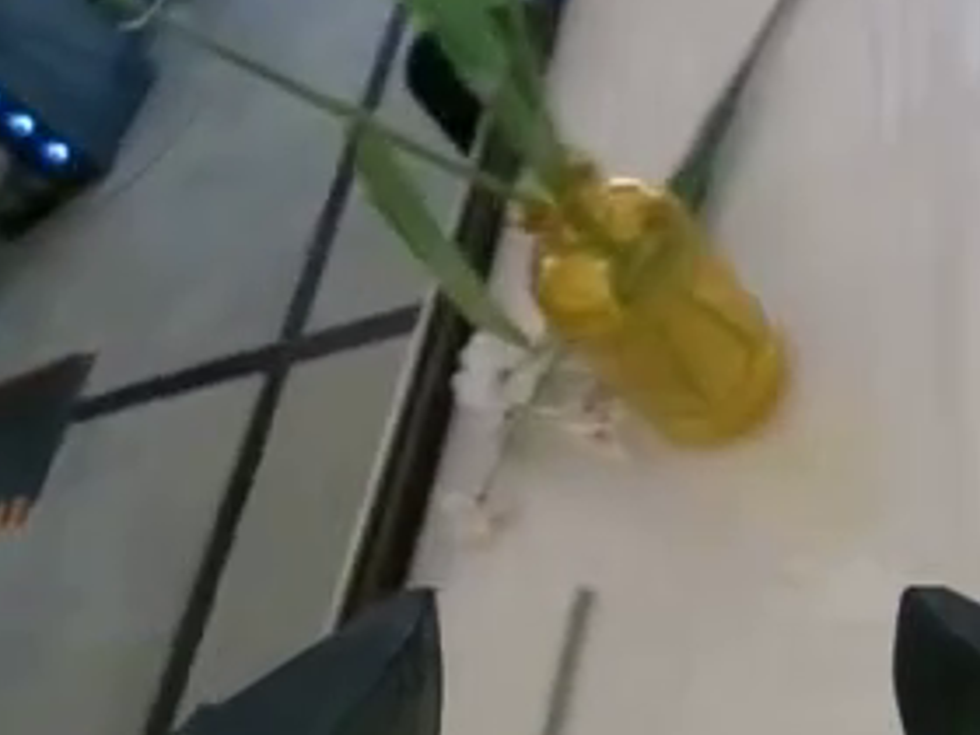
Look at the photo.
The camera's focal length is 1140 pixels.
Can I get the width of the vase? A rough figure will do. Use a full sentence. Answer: For the vase, the width is 6 cm.
